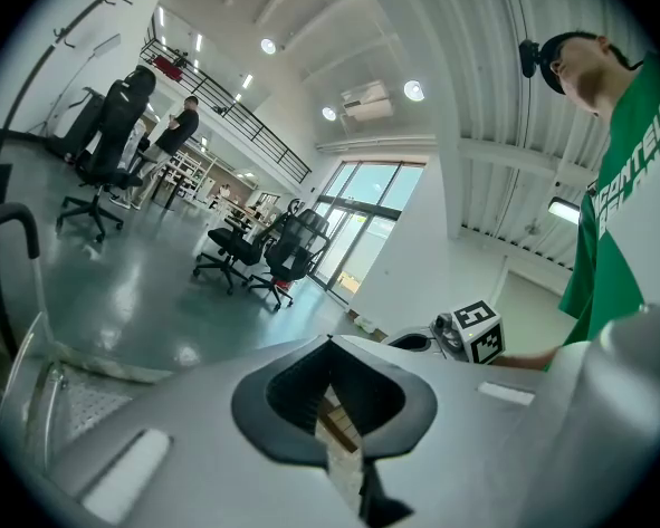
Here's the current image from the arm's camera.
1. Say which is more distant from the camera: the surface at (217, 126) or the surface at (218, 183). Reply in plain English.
The surface at (218, 183) is more distant.
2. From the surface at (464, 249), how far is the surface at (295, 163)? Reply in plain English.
My estimate is 19.6 feet.
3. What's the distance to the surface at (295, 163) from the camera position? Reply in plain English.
Close to 18.3 feet.
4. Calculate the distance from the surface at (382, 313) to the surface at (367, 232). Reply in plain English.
Roughly 7.1 feet.
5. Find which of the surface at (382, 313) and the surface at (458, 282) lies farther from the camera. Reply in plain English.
The surface at (382, 313) sits farther back.
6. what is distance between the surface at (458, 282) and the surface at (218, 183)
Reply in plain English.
roughly 23.1 feet
